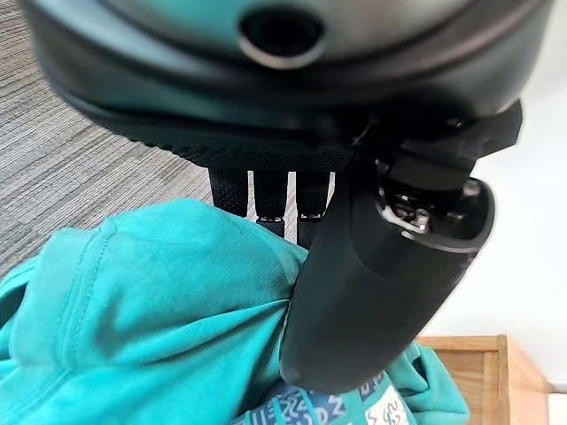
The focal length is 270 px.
the spot at (499,375) observed depth: 14.8 in
distance from camera to the spot at (124,305): 3.3 in
the spot at (322,376) → the spot at (499,375) length: 17.4 in
farthest of the spot at (259,320) and the spot at (374,319): The spot at (259,320)
the spot at (251,284) observed depth: 3.6 in
depth at the spot at (81,330): 3.3 in
depth at the spot at (322,376): 3.2 in
